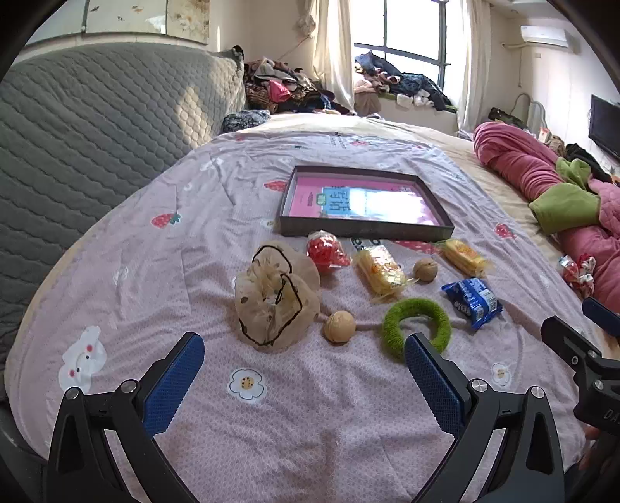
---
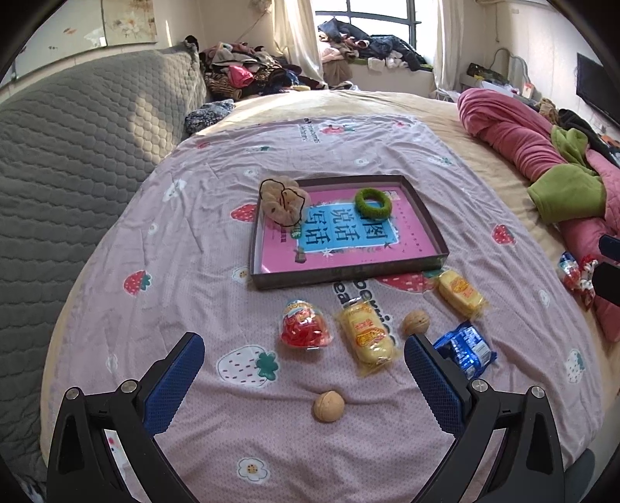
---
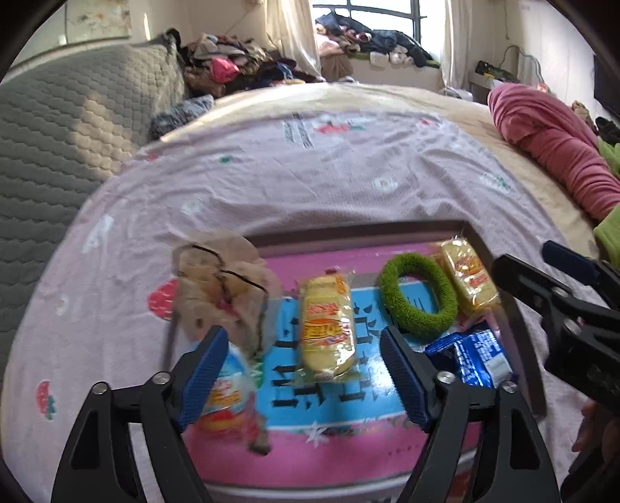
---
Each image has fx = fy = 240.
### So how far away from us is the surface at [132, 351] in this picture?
185 mm

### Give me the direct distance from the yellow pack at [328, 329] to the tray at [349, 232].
109 mm

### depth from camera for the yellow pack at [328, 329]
164 mm

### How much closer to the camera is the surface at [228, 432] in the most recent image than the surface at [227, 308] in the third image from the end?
141 mm

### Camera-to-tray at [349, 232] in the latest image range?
235 mm

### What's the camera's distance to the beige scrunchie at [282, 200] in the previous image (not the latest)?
418 mm

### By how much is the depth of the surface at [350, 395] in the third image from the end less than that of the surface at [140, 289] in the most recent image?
48 mm

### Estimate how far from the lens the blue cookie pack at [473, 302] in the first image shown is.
233 mm

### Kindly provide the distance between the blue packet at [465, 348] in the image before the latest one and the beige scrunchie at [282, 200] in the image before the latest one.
370 mm

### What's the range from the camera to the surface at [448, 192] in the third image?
288 mm

